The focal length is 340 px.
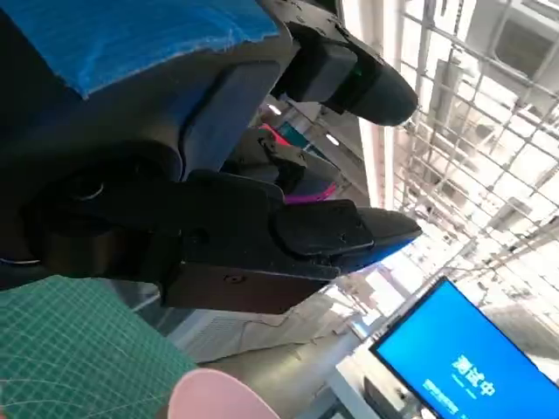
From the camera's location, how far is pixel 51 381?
0.27 m

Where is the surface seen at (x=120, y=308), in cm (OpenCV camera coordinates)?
(-20.0, 12.3, 43.3)

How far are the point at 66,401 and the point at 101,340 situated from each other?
0.291 feet

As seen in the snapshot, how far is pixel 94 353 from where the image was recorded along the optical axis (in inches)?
13.14

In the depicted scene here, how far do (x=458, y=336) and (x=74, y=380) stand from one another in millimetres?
1061

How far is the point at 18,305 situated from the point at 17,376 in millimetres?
73

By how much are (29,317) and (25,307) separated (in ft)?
0.04

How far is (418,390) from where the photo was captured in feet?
3.47

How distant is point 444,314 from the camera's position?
102.9 centimetres

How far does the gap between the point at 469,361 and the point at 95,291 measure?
108.0 cm

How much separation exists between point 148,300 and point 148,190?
886 millimetres

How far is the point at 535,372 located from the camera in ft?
3.34

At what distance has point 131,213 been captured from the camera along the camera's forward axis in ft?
0.20

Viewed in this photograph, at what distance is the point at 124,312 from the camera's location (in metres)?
0.43

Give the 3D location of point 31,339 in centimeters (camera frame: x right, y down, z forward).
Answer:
(-20.9, 10.8, 28.8)

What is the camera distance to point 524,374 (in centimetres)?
102.1

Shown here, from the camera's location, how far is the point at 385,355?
1.06m

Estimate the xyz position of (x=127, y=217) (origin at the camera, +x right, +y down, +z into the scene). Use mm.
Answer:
(-27, 1, 62)
